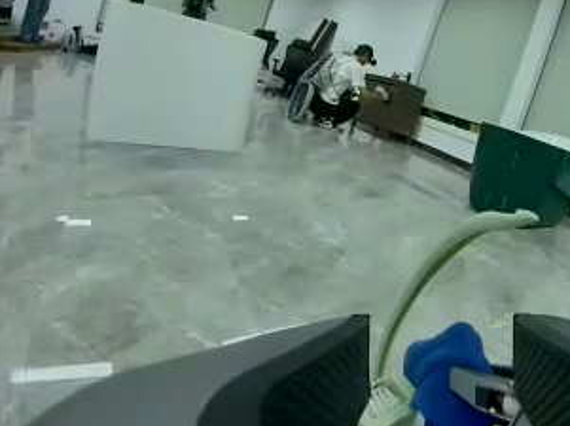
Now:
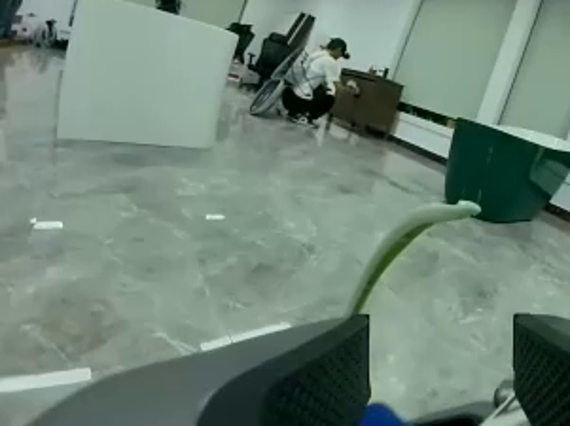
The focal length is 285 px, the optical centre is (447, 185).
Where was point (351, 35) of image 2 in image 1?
[376, 40]
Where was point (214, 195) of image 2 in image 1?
[245, 198]
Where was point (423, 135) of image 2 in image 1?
[446, 139]
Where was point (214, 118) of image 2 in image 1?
[244, 122]
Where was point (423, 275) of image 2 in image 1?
[451, 280]
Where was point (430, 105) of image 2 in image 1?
[454, 109]
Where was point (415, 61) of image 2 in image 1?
[438, 66]
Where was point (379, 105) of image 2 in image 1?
[403, 109]
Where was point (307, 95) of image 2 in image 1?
[334, 100]
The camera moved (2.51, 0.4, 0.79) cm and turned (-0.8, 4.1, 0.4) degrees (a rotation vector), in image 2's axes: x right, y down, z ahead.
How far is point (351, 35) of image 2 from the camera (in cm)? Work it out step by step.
Same point in image 1: (376, 40)
Lens distortion: too large to triangulate
Depth by eye ~ 431.5 cm
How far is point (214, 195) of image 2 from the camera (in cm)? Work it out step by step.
Same point in image 1: (245, 198)
Lens distortion: too large to triangulate
Depth by eye ~ 78.9 cm
